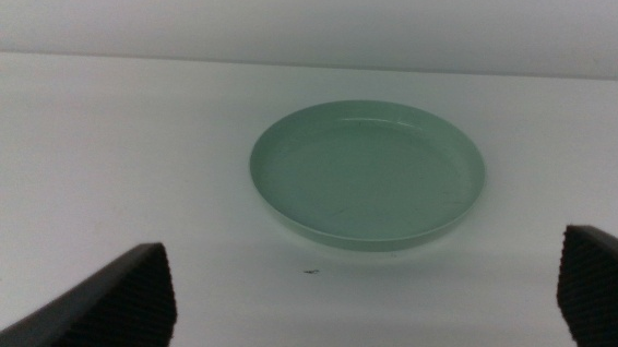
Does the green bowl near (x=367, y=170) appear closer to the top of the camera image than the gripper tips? Yes.
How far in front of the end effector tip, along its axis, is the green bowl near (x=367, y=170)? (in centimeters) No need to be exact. Something like 29 cm.
